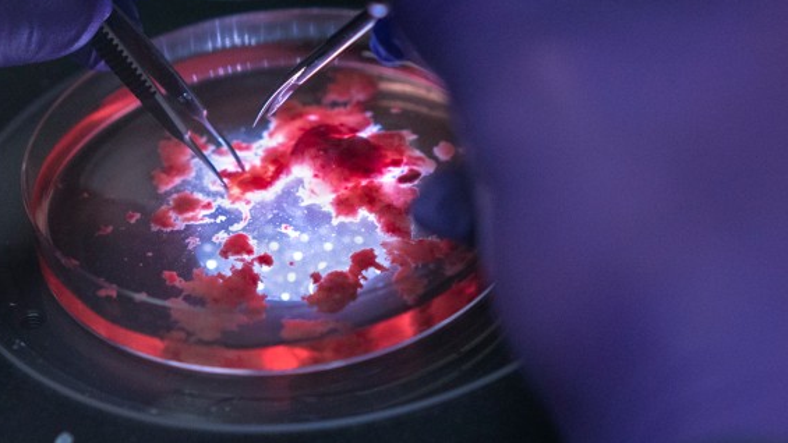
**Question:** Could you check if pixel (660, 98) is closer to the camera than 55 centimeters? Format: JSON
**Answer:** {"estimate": true}

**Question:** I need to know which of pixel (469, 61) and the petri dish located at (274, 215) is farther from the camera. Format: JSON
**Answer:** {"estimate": "petri dish located at (274, 215)"}

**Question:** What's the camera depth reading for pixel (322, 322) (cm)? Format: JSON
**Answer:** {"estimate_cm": 32.4}

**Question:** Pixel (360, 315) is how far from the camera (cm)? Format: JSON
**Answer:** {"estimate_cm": 32.3}

